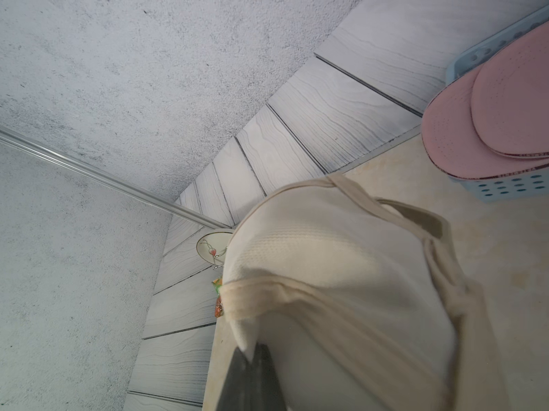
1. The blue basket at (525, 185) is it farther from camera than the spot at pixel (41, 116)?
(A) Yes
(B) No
(B) No
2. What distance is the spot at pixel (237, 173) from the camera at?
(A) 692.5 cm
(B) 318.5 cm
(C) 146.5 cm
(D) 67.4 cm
(D) 67.4 cm
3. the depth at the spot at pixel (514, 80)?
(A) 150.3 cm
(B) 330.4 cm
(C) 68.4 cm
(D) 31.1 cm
(D) 31.1 cm
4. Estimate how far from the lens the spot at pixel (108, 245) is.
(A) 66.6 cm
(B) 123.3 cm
(A) 66.6 cm
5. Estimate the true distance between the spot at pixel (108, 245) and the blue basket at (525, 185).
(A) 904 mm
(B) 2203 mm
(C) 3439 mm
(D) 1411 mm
(A) 904 mm
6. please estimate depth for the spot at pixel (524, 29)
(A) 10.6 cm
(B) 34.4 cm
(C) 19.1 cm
(B) 34.4 cm
